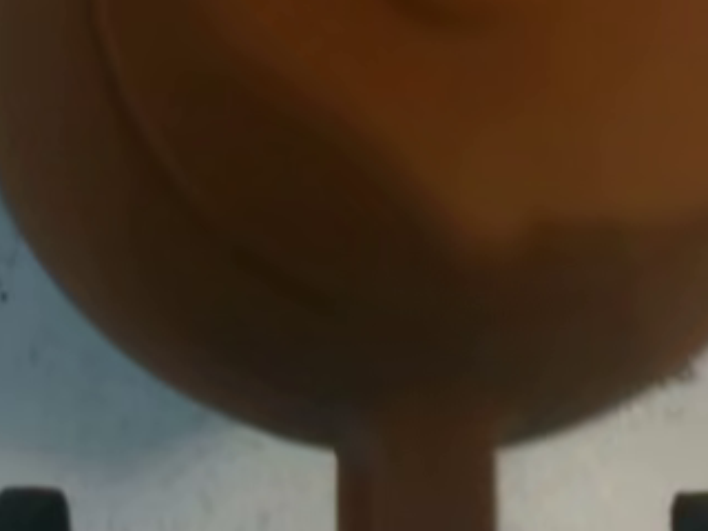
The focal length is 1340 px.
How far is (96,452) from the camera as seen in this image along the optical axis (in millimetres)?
169

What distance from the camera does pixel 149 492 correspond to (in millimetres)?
170

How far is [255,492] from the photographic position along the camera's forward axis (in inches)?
6.71

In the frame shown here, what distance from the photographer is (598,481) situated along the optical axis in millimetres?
172

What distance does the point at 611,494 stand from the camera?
0.173m

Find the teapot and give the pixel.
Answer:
(401, 25)

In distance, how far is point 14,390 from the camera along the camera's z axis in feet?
0.551

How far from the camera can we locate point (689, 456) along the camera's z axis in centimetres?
17.2
